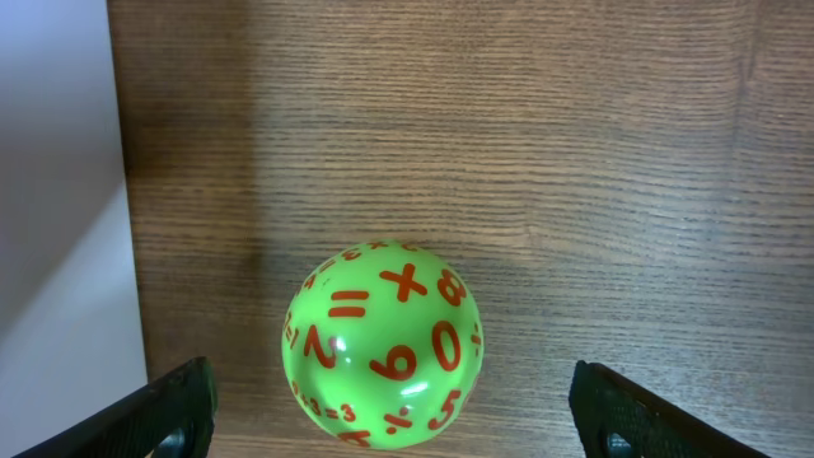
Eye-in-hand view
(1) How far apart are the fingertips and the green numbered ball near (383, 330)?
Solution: Roughly 14 millimeters.
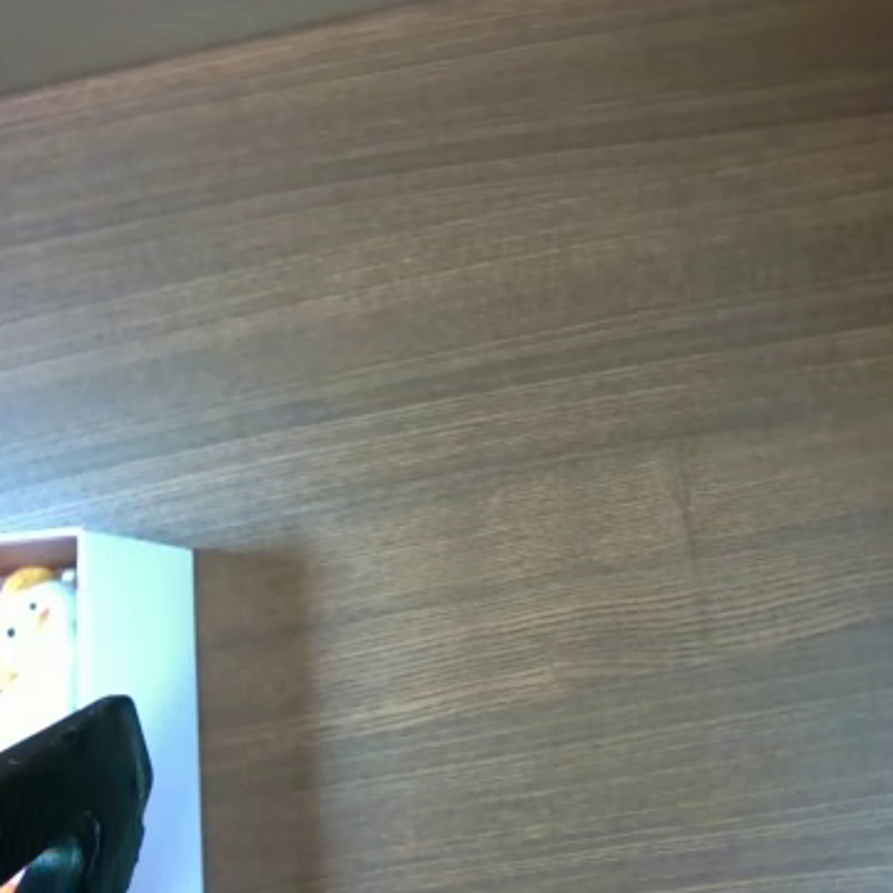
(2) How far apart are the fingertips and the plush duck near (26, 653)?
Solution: Roughly 334 millimeters.
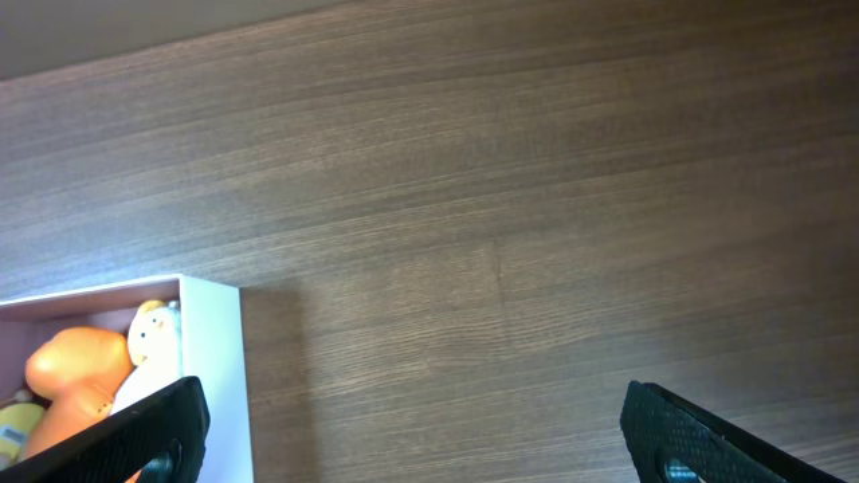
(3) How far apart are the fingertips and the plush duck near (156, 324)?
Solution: Roughly 340 millimeters.
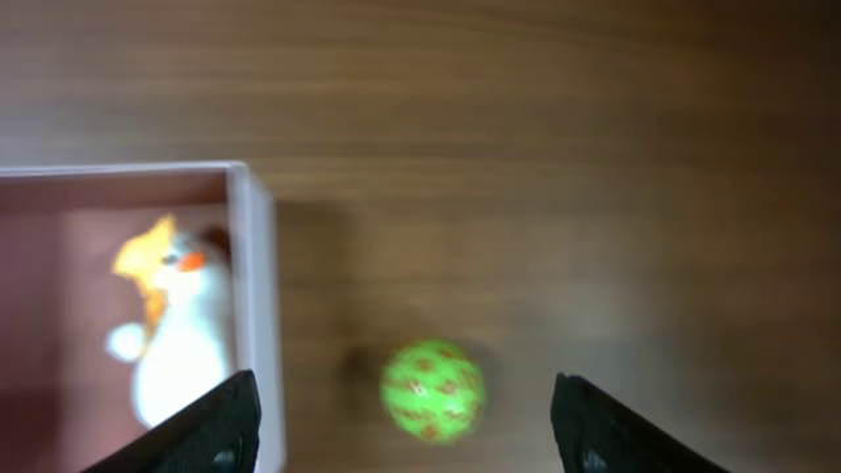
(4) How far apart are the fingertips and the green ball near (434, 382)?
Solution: Roughly 177 millimeters.
